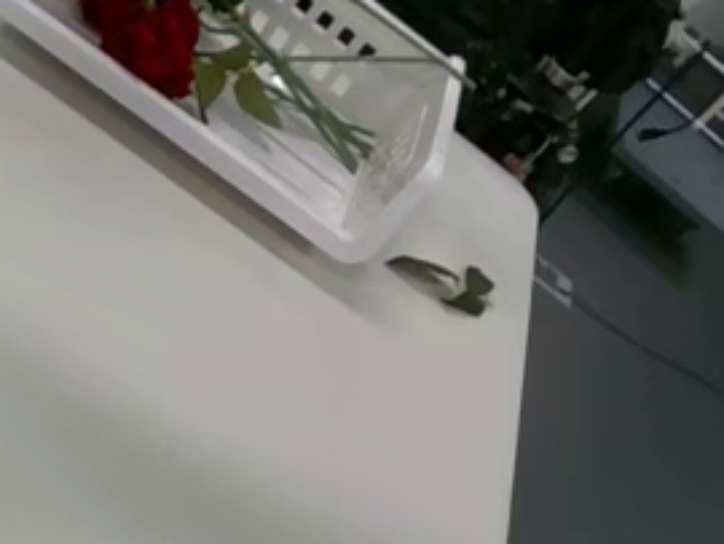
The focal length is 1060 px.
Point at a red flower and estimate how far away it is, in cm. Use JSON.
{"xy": [162, 49], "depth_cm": 81.1}
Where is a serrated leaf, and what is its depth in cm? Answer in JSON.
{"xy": [253, 95], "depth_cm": 89.0}
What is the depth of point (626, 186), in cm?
372.7
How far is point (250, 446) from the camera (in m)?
0.658
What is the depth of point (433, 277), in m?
0.934
